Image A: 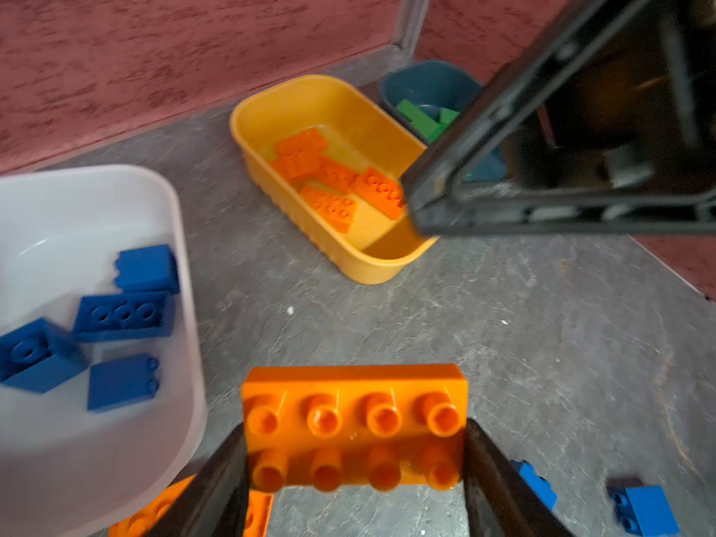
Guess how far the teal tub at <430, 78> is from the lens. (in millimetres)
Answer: Maybe 452 mm.
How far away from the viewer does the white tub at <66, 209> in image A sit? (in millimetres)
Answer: Close to 262 mm.
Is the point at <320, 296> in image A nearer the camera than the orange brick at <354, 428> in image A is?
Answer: No.
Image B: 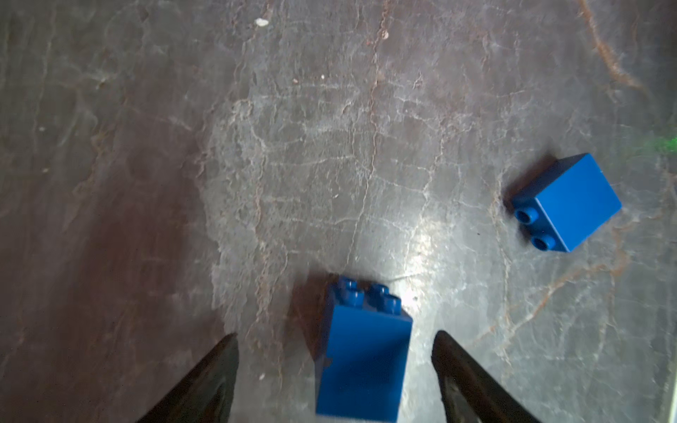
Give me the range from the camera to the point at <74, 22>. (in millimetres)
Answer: The depth is 114 mm.
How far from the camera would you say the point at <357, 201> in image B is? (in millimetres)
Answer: Approximately 124 mm.
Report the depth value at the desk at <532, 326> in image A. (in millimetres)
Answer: 345 mm from the camera.
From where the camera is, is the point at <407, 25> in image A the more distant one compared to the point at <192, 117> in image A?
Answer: Yes.
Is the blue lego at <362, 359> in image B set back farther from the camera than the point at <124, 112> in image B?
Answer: No.
